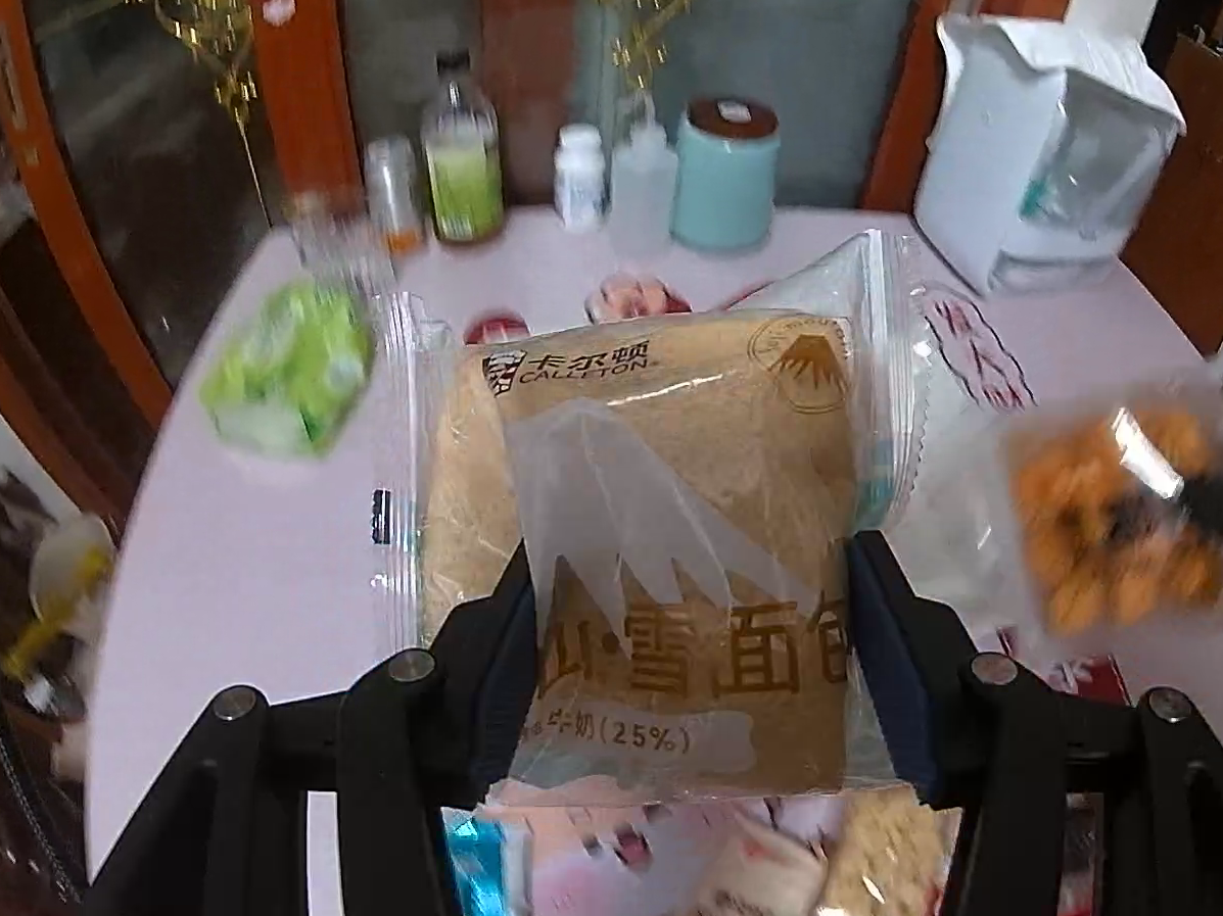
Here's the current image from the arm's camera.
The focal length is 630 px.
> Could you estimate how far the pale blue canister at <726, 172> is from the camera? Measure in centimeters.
About 55.0 cm.
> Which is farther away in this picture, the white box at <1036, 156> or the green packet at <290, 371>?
The white box.
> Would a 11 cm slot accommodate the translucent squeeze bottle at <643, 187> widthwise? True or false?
True.
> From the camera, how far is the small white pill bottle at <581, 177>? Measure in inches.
About 22.3 in.
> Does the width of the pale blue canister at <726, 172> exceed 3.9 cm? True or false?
True.
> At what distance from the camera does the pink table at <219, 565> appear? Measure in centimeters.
About 32.8 cm.
